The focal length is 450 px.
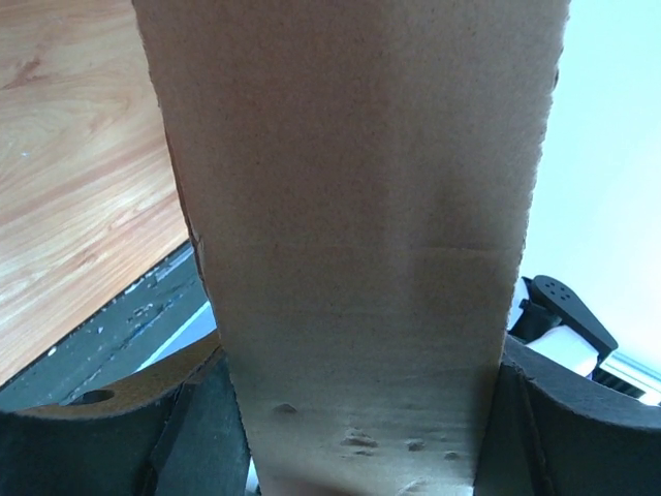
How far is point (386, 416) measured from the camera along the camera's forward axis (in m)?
0.10

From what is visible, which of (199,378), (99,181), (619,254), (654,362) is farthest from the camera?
(654,362)

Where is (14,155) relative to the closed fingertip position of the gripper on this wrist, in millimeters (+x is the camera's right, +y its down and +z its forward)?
(-180, -69, 104)

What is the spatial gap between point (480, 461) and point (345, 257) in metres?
0.06

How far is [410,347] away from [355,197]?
3.3 centimetres

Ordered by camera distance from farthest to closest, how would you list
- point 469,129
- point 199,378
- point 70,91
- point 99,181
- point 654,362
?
point 654,362
point 99,181
point 70,91
point 199,378
point 469,129

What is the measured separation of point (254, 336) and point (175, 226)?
0.36 metres

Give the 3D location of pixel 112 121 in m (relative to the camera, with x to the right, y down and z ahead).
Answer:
(-0.140, -0.082, 0.299)

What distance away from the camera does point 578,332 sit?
1.518ft

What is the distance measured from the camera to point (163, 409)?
6.4cm

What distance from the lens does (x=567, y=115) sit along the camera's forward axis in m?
0.64

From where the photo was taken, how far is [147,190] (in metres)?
0.36

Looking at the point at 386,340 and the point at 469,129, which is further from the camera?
the point at 386,340

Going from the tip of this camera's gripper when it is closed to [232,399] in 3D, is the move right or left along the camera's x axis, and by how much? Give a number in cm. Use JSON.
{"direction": "left", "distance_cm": 3.1}

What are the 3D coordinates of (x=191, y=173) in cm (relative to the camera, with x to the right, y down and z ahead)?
(-2.1, -1.2, 7.1)

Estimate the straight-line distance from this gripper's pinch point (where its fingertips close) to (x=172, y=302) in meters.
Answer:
0.37

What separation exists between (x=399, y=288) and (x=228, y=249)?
0.03 m

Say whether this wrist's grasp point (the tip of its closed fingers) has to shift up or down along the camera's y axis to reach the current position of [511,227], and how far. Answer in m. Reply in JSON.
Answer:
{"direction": "up", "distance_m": 0.022}

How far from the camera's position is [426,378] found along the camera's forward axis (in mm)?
88

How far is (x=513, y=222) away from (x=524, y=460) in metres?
0.04

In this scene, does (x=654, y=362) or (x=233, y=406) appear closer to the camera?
(x=233, y=406)

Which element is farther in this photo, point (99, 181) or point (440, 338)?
point (99, 181)

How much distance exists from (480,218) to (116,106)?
0.29 metres

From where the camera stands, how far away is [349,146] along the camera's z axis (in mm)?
65

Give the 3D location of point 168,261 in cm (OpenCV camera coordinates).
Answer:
(-15.4, 1.4, 44.0)

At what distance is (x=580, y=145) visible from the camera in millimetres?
649

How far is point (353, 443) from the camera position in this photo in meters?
0.10
